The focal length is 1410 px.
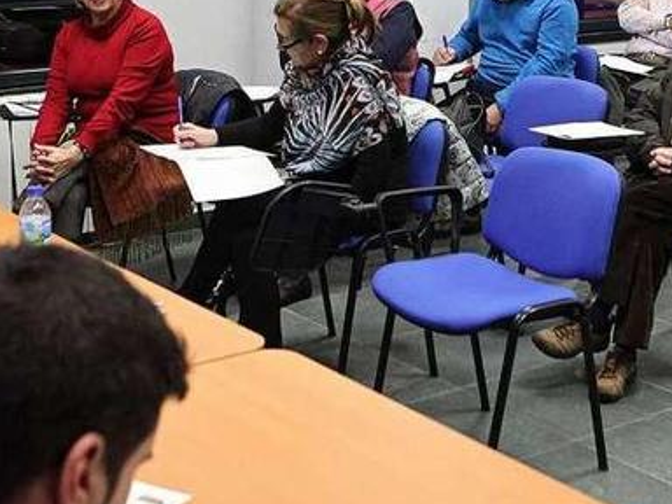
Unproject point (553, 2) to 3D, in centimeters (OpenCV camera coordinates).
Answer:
(96, -110, 633)

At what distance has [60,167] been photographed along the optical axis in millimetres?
4990

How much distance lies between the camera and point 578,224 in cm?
392

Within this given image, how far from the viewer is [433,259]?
13.8 ft

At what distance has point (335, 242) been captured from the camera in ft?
14.9

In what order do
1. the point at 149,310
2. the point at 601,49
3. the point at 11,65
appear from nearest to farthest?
the point at 149,310 → the point at 11,65 → the point at 601,49

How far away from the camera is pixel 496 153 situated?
241 inches

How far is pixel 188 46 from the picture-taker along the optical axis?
6.43 m

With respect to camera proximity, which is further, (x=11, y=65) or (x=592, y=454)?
(x=11, y=65)

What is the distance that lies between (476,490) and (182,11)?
4.61 metres

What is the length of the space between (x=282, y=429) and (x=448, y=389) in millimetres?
2275

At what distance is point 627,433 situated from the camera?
4.22 meters

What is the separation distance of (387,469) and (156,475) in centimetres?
35

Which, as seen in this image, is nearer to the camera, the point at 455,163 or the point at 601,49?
the point at 455,163

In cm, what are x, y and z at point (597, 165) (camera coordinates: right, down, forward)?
(71, -24, 392)

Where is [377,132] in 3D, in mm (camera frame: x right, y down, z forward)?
(130, -383, 4542)

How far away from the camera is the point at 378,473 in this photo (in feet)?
7.01

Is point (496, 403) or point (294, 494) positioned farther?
point (496, 403)

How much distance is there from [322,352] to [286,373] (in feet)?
7.55

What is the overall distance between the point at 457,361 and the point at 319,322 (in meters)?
0.61

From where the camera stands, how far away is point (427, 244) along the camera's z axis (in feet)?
15.9

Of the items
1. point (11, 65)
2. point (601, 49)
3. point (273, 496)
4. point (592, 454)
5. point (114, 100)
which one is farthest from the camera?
point (601, 49)

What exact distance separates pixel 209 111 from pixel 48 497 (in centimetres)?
423
